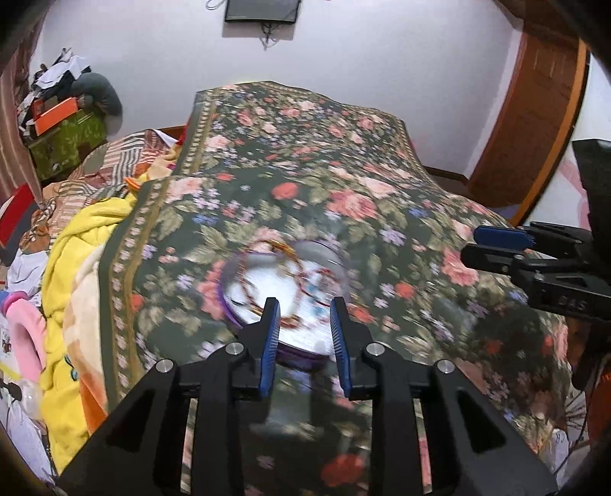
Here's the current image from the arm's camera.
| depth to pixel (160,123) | 116.2 centimeters |
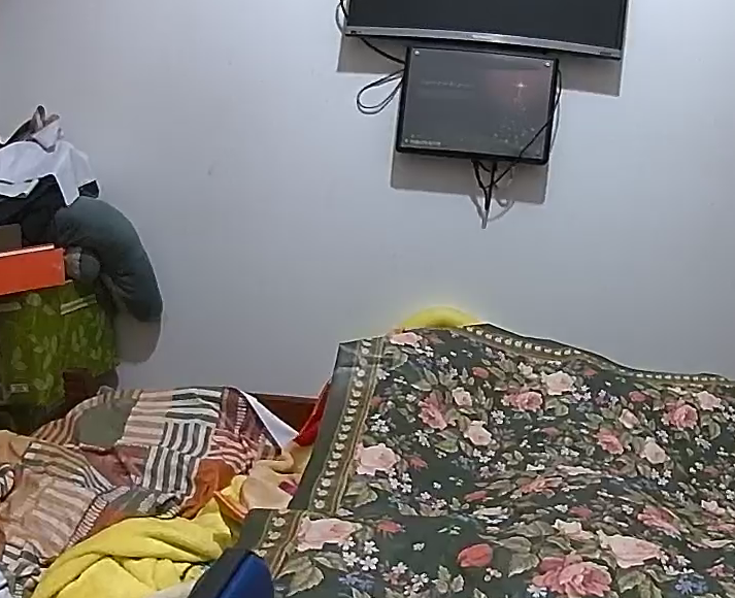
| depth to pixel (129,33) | 176.5 centimeters |
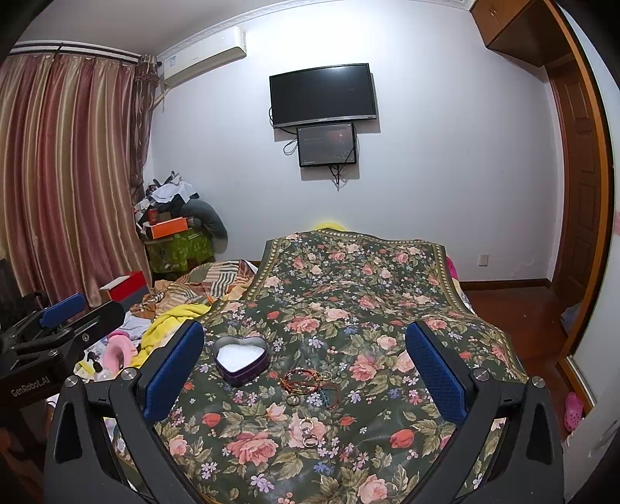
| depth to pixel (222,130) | 168.8 centimeters |
